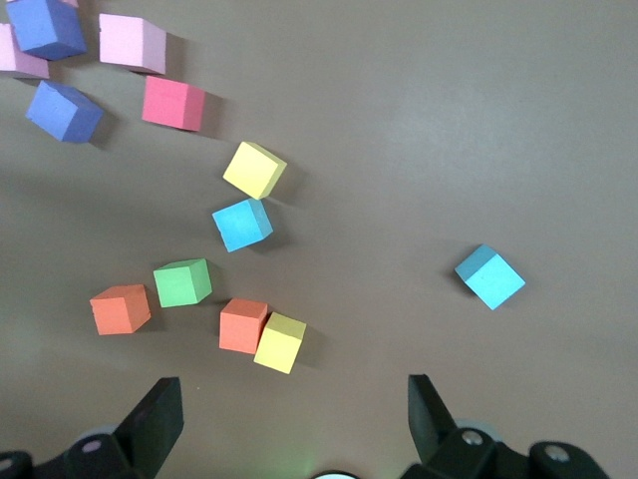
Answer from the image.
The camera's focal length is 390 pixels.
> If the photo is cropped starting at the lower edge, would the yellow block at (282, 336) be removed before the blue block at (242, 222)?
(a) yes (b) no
a
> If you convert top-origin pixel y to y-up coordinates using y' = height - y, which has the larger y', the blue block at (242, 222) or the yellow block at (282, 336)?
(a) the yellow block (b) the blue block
b
